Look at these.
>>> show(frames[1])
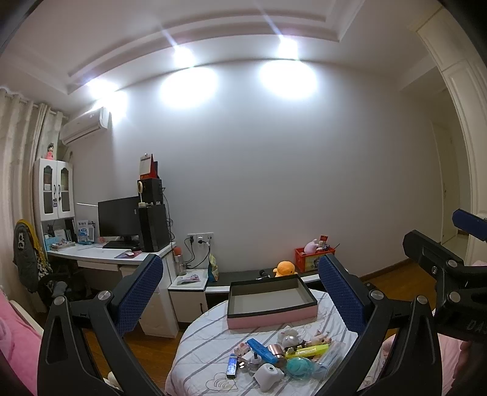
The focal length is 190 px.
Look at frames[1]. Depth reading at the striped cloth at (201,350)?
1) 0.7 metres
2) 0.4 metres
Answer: 2) 0.4 metres
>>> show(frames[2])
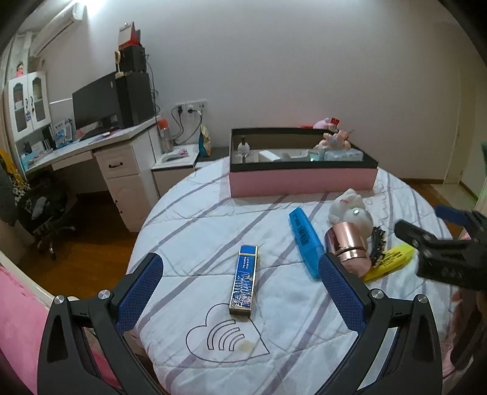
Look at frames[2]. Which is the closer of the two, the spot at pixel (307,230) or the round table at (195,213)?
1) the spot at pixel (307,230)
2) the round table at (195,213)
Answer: 1) the spot at pixel (307,230)
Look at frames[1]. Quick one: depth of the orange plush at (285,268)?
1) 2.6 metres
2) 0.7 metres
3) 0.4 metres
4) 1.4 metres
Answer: 4) 1.4 metres
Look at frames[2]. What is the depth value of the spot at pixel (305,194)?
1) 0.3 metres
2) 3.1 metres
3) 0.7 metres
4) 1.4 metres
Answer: 1) 0.3 metres
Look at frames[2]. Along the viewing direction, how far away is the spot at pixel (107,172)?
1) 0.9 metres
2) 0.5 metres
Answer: 1) 0.9 metres
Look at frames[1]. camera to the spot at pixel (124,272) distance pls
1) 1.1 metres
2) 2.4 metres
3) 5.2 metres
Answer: 1) 1.1 metres
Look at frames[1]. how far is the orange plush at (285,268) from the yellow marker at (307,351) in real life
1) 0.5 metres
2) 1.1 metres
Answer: 2) 1.1 metres
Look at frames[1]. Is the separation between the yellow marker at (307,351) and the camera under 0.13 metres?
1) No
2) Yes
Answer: 1) No
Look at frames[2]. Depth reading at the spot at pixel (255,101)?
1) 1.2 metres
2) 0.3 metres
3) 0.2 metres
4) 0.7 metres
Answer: 1) 1.2 metres
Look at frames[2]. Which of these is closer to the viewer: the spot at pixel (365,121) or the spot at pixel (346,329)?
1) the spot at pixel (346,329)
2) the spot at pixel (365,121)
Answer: 1) the spot at pixel (346,329)
